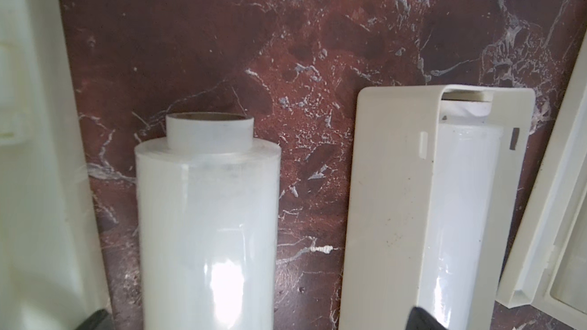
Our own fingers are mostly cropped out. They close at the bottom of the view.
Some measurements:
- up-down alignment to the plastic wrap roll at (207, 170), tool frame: up by 3.0cm
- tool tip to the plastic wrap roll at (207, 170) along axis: 3.8cm
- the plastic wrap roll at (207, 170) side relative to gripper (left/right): left
